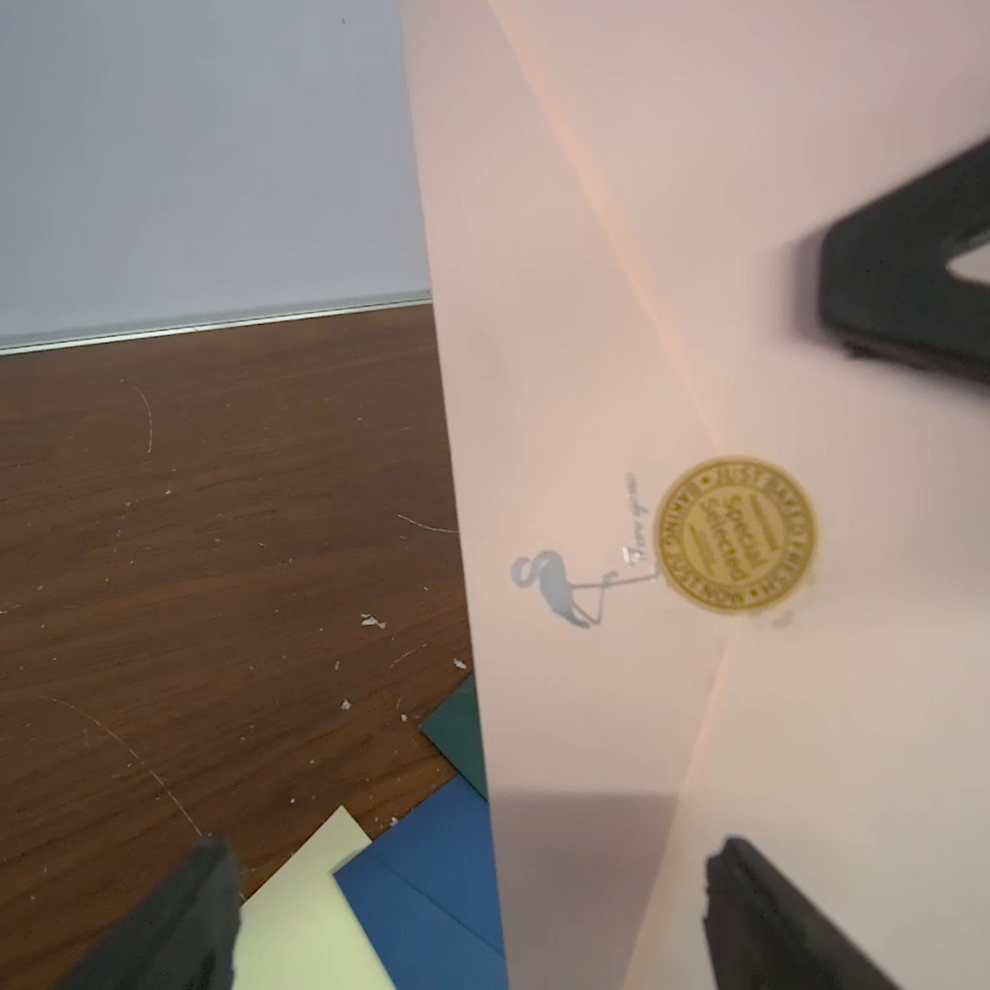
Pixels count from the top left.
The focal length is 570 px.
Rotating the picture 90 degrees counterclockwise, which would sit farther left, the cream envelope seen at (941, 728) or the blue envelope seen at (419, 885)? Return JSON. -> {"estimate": "the cream envelope"}
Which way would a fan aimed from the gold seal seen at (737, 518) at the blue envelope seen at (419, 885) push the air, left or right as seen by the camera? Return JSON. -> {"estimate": "left"}
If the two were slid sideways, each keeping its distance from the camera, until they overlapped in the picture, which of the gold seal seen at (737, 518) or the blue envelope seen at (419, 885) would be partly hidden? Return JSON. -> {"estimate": "the blue envelope"}
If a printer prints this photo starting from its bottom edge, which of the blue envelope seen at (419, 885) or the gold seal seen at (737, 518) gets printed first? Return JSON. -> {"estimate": "the blue envelope"}
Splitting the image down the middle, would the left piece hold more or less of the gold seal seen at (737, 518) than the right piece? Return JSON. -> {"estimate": "less"}
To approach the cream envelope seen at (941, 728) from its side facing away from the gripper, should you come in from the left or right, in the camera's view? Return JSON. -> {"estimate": "right"}
